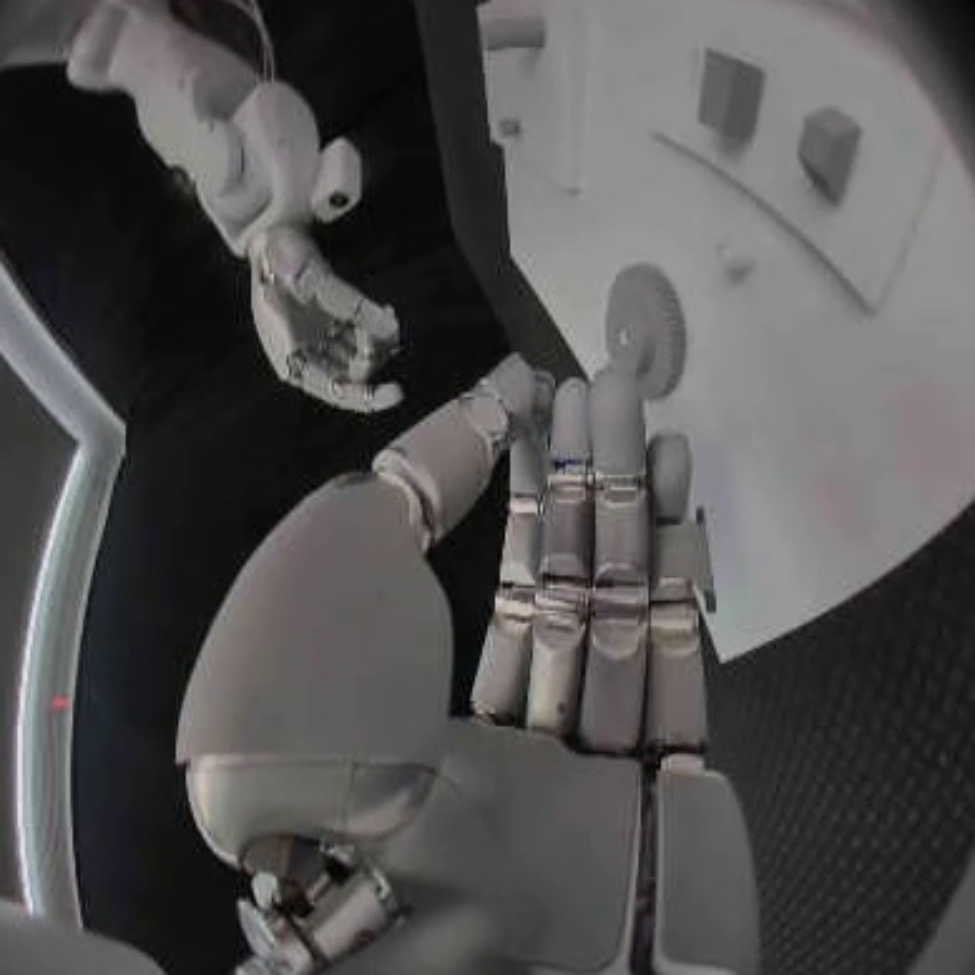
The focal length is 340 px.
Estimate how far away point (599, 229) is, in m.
0.171
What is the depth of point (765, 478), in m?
0.112
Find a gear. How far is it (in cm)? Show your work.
Pixel: (647, 317)
Edges: (645, 265), (645, 400)
Size in the image = 400 - 265 = 135 px
Actual size ~ 5.8 cm
Depth = focal length * actual size / size in the image = 340 * 5.8 / 135 = 14.6 cm
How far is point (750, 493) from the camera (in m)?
0.123
